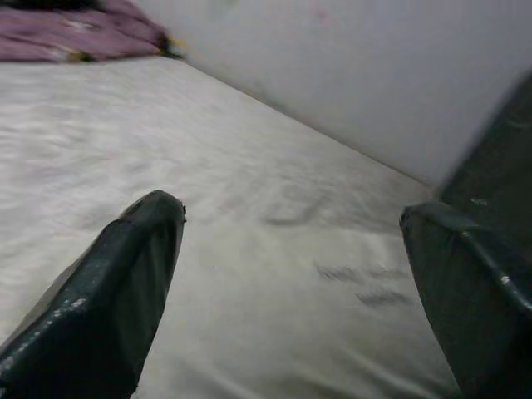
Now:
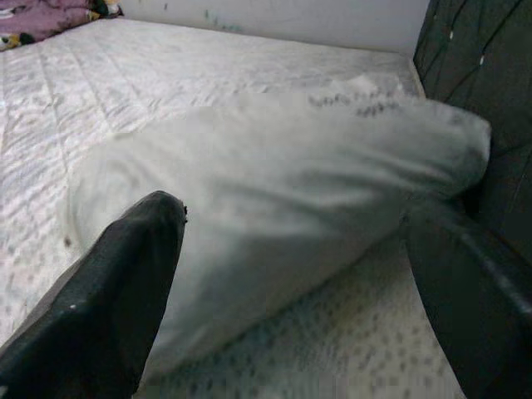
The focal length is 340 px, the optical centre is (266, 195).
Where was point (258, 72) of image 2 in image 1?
[285, 164]
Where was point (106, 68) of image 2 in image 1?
[144, 113]
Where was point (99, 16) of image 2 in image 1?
[161, 53]
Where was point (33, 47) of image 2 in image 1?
[88, 67]
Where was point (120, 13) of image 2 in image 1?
[182, 57]
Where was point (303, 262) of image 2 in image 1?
out of view
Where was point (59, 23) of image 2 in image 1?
[121, 50]
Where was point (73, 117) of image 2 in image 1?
[92, 163]
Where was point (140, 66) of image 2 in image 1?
[178, 121]
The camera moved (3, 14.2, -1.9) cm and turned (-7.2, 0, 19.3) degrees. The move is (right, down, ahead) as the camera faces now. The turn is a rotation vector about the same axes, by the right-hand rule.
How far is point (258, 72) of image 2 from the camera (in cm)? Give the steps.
Match in image 1: (285, 164)
Lens distortion: small
Without the rotation = (285, 164) rotated by (7.2, 0, -19.3) degrees = (267, 116)
Parallax in y = 116 − 72 = 44 px
Pixels from centre = 116 − 195 = -79 px
Depth = (focal length × move down − pixels from centre × move ahead) ÷ parallax = (340 × 14.2 − (-79) × (-1.9)) ÷ 44 = (4828 − 150.1) ÷ 44 = 4677.9 ÷ 44 = 106.3 cm
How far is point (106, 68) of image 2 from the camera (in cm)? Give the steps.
Match in image 1: (144, 113)
Lens distortion: small
Without the rotation = (144, 113) rotated by (7.2, 0, -19.3) degrees = (112, 114)
Parallax in y = 114 − 68 = 46 px
Pixels from centre = 114 − 195 = -81 px
Depth = (focal length × move down − pixels from centre × move ahead) ÷ parallax = (340 × 14.2 − (-81) × (-1.9)) ÷ 46 = (4828 − 153.9) ÷ 46 = 4674.1 ÷ 46 = 101.6 cm
